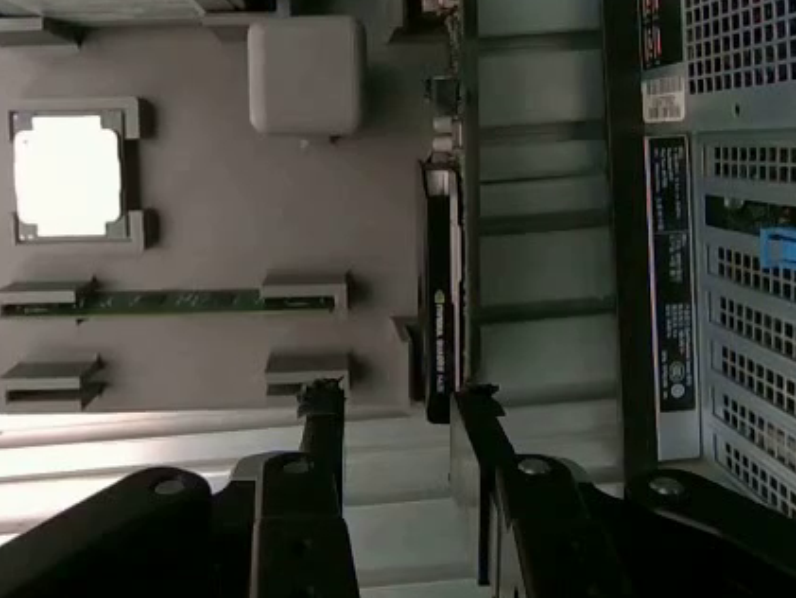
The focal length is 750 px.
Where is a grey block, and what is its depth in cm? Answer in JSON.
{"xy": [305, 72], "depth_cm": 18.3}
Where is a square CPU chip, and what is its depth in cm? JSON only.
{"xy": [67, 176], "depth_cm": 30.6}
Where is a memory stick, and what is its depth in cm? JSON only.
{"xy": [173, 301], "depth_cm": 31.2}
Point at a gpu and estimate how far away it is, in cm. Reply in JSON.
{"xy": [439, 271], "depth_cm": 25.4}
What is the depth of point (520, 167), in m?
0.332
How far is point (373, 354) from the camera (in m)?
0.329
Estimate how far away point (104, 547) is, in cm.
8.6
